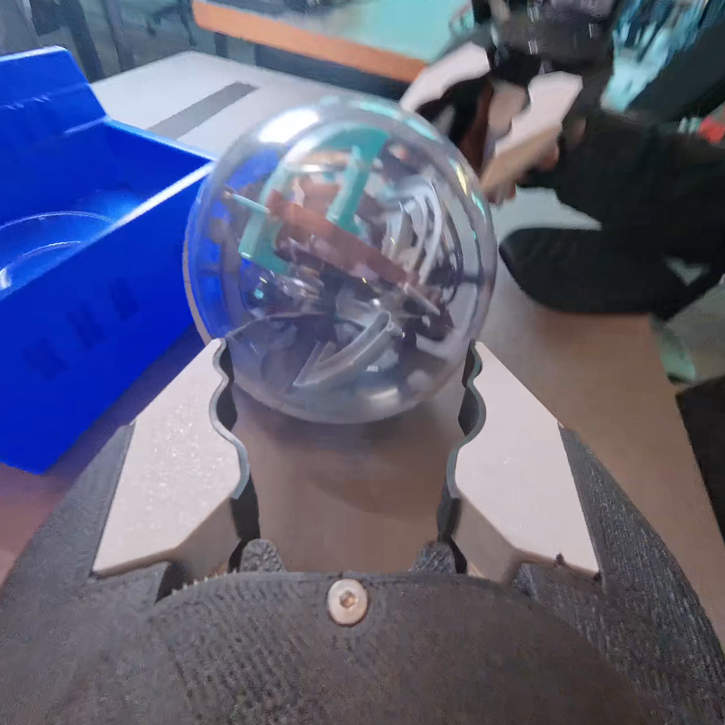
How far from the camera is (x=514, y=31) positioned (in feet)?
0.741

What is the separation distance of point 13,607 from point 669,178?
0.474m

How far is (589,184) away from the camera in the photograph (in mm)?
331

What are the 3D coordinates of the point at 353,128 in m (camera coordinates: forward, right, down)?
(0.132, -0.004, -0.090)

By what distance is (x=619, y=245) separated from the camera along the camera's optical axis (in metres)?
0.382

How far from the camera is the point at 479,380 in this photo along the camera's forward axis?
0.348ft

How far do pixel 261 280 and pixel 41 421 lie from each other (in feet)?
0.445

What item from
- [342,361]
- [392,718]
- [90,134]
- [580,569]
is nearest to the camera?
[392,718]

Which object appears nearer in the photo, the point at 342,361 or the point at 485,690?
the point at 485,690

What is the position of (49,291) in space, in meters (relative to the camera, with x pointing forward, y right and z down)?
(0.135, -0.130, -0.030)

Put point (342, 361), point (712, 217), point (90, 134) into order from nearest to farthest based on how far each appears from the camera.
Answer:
1. point (342, 361)
2. point (90, 134)
3. point (712, 217)

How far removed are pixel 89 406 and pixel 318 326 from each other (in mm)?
152

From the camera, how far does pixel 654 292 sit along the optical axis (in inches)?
13.41

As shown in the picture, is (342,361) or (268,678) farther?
(342,361)

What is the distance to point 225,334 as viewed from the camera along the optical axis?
0.463 ft

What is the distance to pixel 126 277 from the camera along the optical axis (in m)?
0.172

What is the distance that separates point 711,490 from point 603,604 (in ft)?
0.887

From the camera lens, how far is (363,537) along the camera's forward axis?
0.604ft

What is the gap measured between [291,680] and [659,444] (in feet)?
1.013

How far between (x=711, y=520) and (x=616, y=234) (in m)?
0.303

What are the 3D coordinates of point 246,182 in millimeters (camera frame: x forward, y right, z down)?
(131, -46, -70)

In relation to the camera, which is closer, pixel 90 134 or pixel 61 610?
pixel 61 610

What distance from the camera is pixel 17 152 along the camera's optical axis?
262mm
